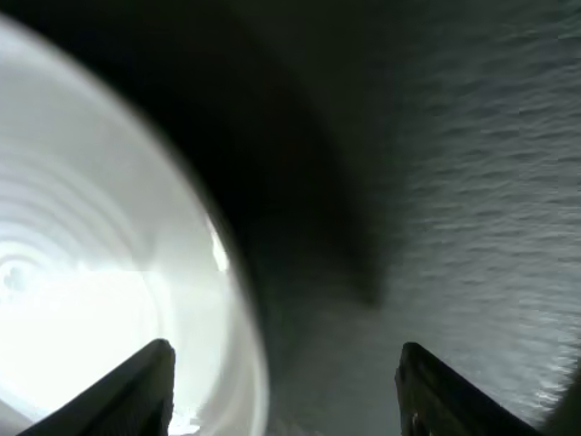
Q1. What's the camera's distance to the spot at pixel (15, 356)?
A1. 14.9 cm

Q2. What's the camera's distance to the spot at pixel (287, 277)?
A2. 11.5 cm

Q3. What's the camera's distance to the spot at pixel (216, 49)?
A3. 9.6 cm

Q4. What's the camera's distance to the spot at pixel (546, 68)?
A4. 8.2 cm

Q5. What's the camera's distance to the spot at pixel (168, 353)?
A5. 9.3 cm

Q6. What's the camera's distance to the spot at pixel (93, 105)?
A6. 10.4 cm

